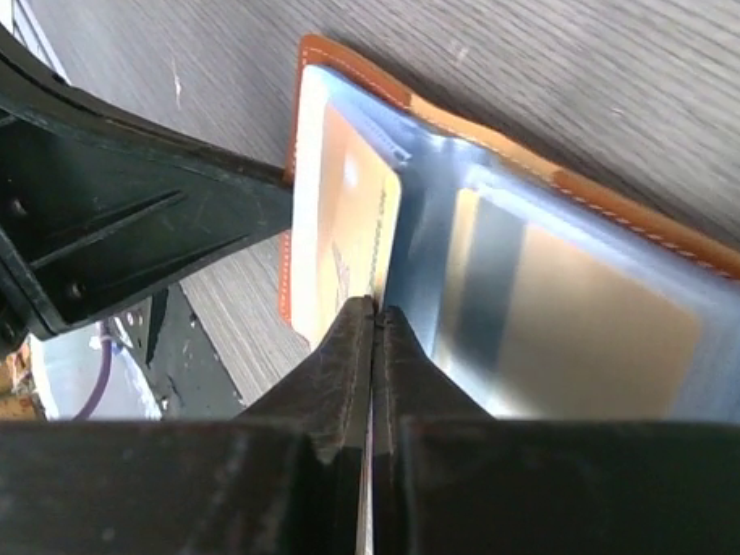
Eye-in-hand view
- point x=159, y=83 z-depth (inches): 12.1
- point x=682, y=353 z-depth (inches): 4.1
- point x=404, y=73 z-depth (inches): 6.4
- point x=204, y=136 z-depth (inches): 10.8
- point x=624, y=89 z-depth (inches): 4.5
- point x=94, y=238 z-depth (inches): 7.3
